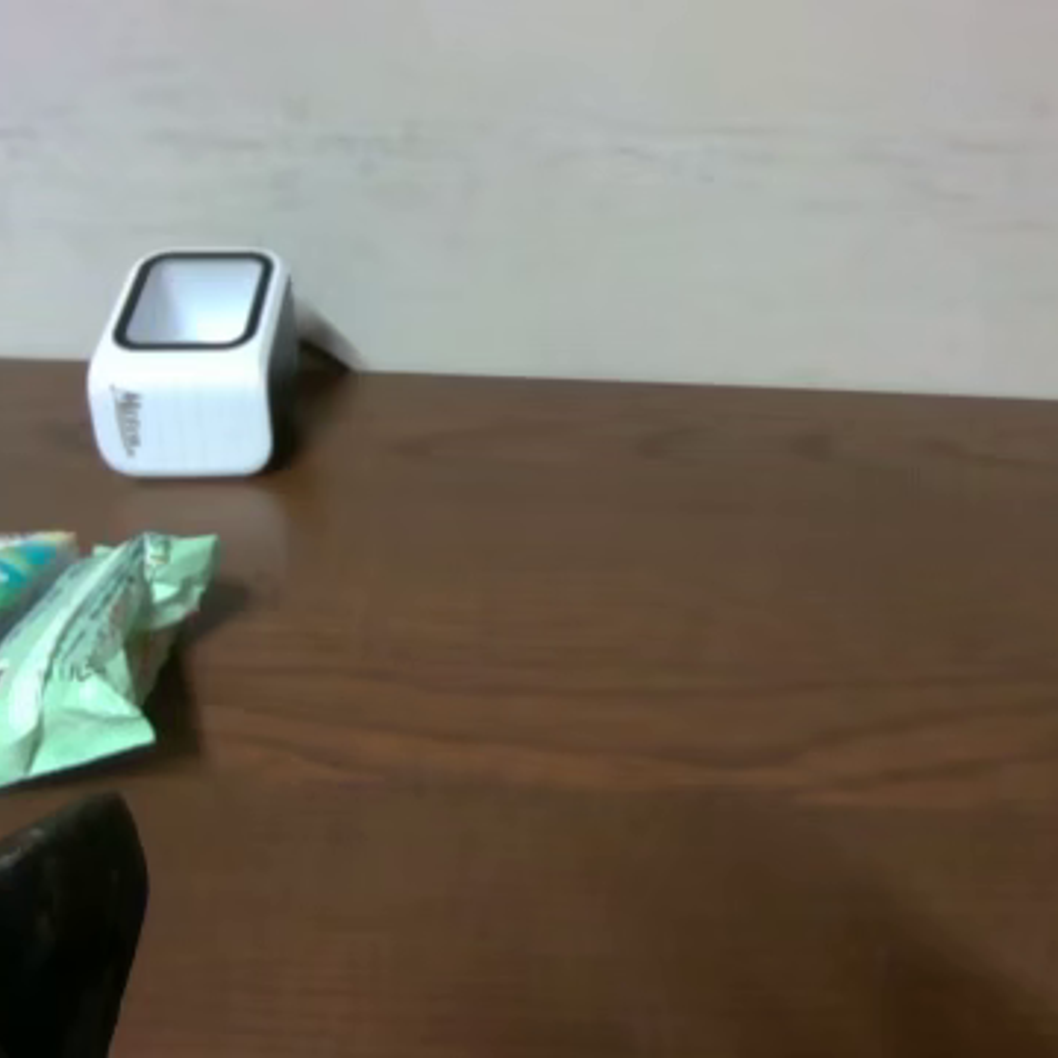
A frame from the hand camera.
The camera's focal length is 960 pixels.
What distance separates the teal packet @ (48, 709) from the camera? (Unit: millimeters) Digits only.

298

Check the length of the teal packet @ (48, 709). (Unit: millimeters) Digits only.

105

